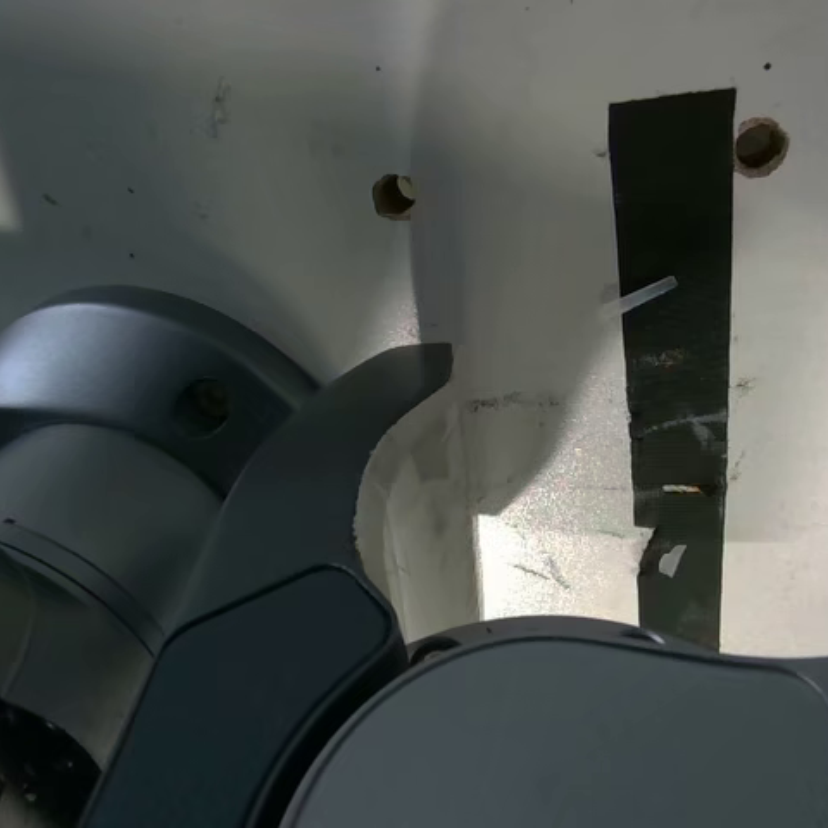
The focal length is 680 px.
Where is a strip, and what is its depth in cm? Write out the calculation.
Position in the image: (673, 363)
Edge pixels: (624, 366), (728, 368)
Apparent size = sqrt((728 - 624)**2 + (368 - 366)**2) = 104 px
Physical size ~ 2.1 cm
Distance = focal length * physical size / apparent size = 680 * 2.1 / 104 = 13.7 cm
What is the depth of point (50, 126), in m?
0.139
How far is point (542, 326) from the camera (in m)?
0.141
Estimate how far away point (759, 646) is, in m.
0.177
